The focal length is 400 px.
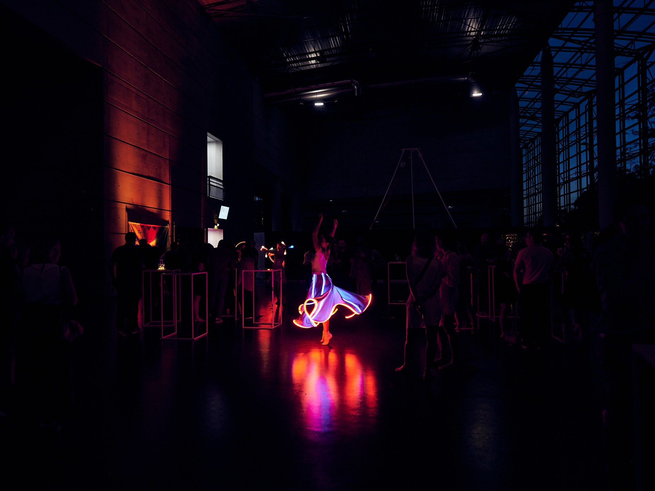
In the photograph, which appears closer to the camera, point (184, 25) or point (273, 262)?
point (273, 262)

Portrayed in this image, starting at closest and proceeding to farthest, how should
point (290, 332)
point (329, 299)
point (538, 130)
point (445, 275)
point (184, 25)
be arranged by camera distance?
point (445, 275), point (329, 299), point (290, 332), point (184, 25), point (538, 130)

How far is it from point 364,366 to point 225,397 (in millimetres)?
1945

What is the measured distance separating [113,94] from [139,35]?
2.54m

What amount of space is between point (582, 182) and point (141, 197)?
24.6 metres

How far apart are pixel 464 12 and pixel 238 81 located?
10578 mm

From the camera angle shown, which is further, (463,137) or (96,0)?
(463,137)

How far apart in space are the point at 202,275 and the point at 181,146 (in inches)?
327

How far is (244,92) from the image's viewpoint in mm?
20156

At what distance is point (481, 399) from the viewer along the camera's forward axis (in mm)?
4087

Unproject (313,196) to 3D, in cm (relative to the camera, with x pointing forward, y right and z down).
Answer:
(2834, -103, -346)

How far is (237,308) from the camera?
9.45m

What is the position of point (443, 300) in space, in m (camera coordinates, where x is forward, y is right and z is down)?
(5.33, 1.56, 0.75)

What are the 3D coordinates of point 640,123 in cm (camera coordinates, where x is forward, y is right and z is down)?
(1766, 1392, -544)

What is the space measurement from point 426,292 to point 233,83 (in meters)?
17.5

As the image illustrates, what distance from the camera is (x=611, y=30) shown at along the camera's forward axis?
12163mm

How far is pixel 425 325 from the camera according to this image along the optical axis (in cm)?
477

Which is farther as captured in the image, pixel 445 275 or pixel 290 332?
pixel 290 332

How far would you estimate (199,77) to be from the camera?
633 inches

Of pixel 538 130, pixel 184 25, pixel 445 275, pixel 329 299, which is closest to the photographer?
pixel 445 275

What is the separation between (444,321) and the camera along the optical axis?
5.31 meters

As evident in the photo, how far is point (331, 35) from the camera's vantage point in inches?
713

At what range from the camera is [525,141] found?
116ft
